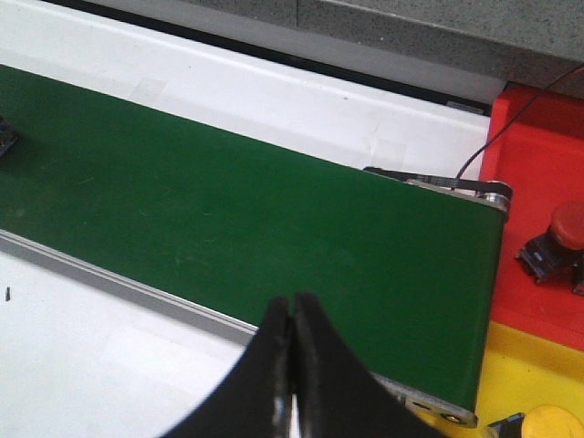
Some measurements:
Operator: Is the red tray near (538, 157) less than 500 millimetres from where the fingers end? (Y/N)
Robot: Y
Operator: Which side would I find the red button on relative to my fingers, left or right?
Robot: Right
Operator: How far forward must the end effector still travel before its fingertips draw level with the red button?
Robot: 200 millimetres
